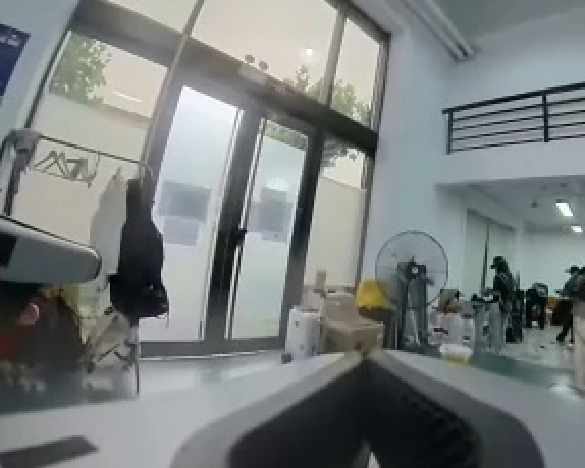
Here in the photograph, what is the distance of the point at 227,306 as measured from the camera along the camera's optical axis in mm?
2989

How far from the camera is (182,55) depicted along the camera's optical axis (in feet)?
8.212

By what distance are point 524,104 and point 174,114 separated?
445.8 centimetres

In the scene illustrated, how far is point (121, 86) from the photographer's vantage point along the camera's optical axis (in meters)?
2.367

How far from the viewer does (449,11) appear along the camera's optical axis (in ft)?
14.228

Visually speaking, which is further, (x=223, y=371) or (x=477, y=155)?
(x=477, y=155)

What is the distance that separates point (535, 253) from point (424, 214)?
190.05 inches

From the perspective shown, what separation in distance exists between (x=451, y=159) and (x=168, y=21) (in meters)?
4.120

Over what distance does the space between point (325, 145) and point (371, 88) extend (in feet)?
4.389

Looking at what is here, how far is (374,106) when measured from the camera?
3967mm

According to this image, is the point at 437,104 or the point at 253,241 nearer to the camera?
the point at 253,241

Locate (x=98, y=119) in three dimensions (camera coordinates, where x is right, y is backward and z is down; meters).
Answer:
(-1.611, -2.310, -0.878)

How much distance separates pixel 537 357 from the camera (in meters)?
3.813

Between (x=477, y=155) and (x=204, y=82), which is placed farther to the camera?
(x=477, y=155)

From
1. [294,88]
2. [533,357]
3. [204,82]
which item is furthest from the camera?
[533,357]

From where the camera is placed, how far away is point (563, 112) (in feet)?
9.323

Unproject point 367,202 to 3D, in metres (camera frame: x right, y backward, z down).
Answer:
(0.987, -3.957, -0.412)

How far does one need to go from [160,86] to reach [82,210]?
1217mm

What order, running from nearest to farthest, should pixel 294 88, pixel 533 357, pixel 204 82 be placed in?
pixel 204 82 → pixel 294 88 → pixel 533 357

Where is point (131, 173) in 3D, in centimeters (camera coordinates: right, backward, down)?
(-131.3, -242.5, -45.4)

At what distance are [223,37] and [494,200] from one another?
17.784ft

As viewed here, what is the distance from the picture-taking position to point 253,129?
9.771 feet

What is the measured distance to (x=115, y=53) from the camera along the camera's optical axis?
2294 millimetres
